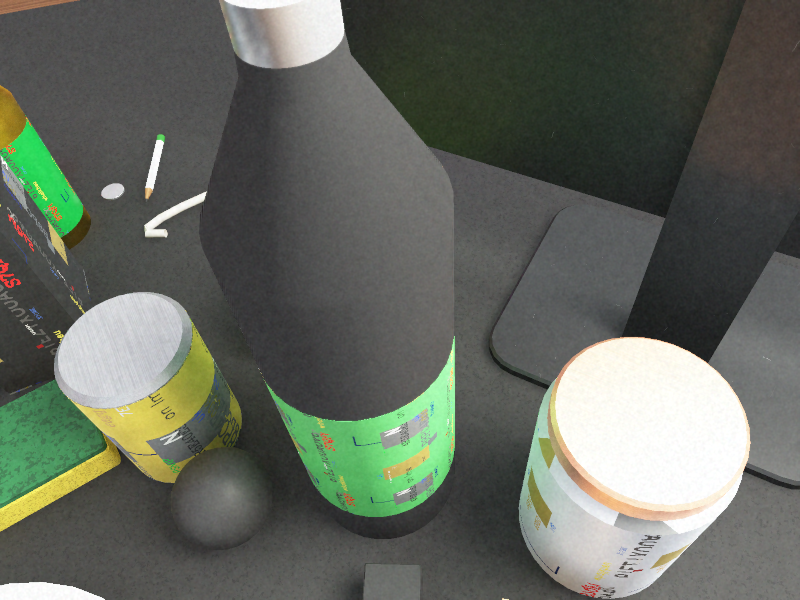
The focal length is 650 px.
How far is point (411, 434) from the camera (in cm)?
28.3
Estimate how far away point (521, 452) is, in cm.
40.8
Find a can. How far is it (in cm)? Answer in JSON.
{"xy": [148, 382], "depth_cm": 32.9}
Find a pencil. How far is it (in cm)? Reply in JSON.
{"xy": [154, 166], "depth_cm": 59.0}
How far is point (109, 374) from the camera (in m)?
0.333
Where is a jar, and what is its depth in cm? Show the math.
Position in the image: (629, 464)
Endpoints: (547, 390), (697, 535)
Size in the image = √((697 − 547)² + (535 − 390)²) = 209 px
Physical size ≈ 8.3 cm
Distance from the camera = focal length × physical size ÷ size in the image = 650 × 8.3 ÷ 209 = 25.8 cm
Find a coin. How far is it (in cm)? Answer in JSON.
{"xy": [112, 191], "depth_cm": 58.0}
